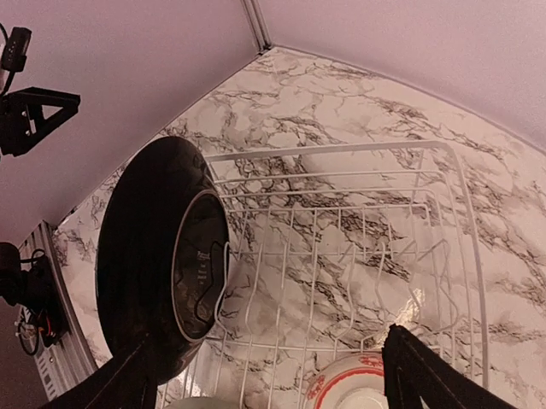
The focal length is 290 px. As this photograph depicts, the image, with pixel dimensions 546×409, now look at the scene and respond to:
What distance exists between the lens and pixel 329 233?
36.9cm

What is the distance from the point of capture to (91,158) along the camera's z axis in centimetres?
58.0

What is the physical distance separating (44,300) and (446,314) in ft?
1.996

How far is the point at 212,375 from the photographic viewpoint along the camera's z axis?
30.2 centimetres

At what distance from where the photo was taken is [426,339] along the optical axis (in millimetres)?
268

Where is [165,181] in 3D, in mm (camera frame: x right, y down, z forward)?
(-75, -16, 196)

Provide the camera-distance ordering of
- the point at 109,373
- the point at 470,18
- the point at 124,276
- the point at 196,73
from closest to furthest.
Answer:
the point at 109,373
the point at 124,276
the point at 470,18
the point at 196,73

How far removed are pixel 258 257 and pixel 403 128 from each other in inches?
11.95

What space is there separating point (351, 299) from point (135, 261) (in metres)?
0.242

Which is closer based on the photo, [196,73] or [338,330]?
[338,330]

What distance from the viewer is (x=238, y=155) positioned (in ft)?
1.589

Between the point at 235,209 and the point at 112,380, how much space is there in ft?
1.189

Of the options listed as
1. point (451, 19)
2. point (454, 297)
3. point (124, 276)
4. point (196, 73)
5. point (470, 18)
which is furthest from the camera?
point (196, 73)

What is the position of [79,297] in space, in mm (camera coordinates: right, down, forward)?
(-324, 158, 405)

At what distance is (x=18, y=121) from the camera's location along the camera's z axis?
21.1 centimetres

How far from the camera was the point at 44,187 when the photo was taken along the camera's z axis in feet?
1.710

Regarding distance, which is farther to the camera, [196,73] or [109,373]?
[196,73]

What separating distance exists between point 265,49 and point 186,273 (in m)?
0.687

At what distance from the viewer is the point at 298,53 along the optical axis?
631 millimetres

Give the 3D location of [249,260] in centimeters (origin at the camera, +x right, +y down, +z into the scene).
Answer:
(-3.1, 7.3, 37.6)

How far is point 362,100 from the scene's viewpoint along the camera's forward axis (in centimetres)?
49.0

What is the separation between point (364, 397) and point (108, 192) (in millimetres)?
554

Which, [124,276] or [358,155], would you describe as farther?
[358,155]
